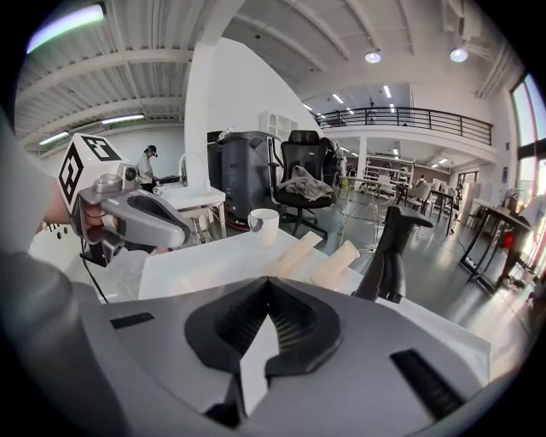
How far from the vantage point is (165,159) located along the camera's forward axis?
3256 mm

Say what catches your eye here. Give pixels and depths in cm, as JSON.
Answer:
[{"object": "packs", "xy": [296, 253], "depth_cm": 30.1}, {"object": "cup", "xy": [263, 226], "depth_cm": 31.0}]

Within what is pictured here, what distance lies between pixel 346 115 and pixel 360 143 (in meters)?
1.62

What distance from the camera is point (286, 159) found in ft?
4.70

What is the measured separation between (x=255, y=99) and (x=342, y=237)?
3064 mm

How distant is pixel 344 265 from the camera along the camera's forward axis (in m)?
0.25

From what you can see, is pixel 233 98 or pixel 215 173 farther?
pixel 233 98

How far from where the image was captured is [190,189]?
1.15 m

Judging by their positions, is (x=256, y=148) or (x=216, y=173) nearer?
(x=256, y=148)

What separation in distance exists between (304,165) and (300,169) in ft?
0.41

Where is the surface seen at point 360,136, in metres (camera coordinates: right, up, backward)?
(3.774, 3.304, -4.285)

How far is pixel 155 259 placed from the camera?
0.26 m

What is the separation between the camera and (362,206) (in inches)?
105.58

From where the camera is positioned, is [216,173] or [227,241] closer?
[227,241]

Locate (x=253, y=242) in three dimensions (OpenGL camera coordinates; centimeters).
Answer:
(-4.9, -8.2, -37.1)

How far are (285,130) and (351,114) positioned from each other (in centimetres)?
448.9

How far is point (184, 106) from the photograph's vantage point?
2.31 meters

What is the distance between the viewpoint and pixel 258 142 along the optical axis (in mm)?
1214
